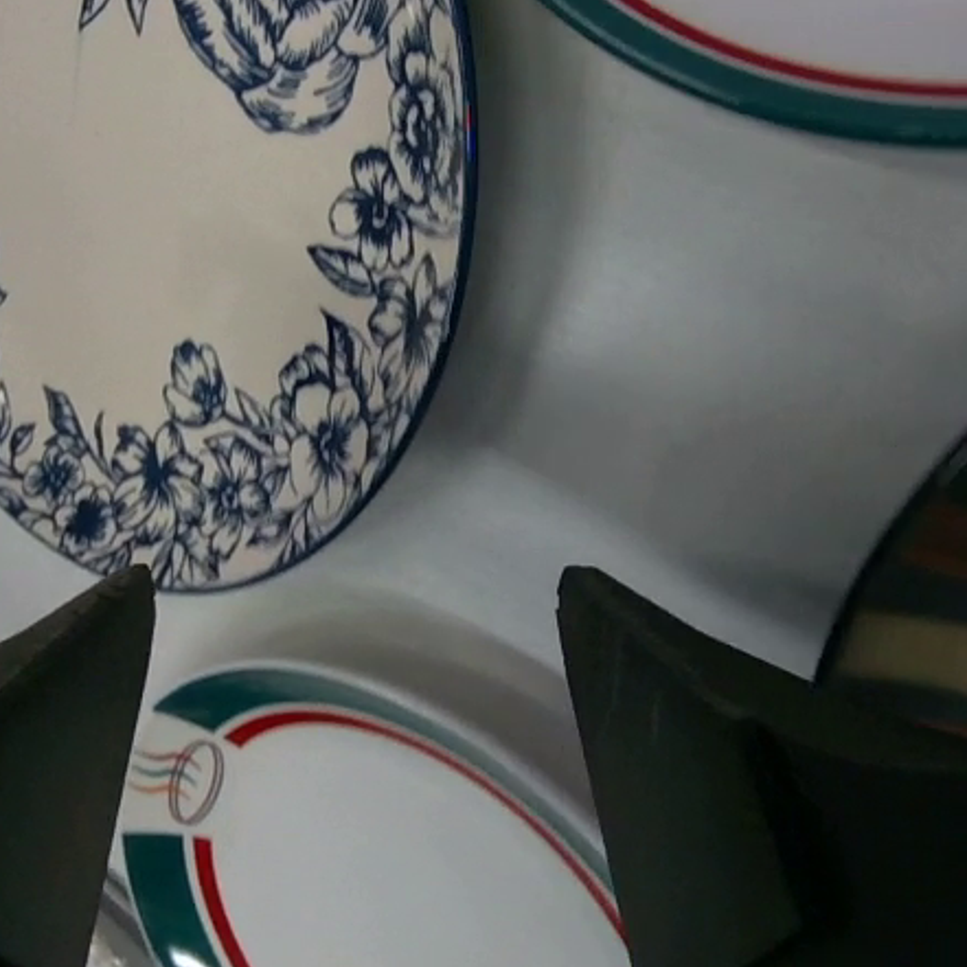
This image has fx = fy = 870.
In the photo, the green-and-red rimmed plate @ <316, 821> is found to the left of the gripper.
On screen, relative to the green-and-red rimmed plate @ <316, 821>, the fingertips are higher.
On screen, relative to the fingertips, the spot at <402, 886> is lower.
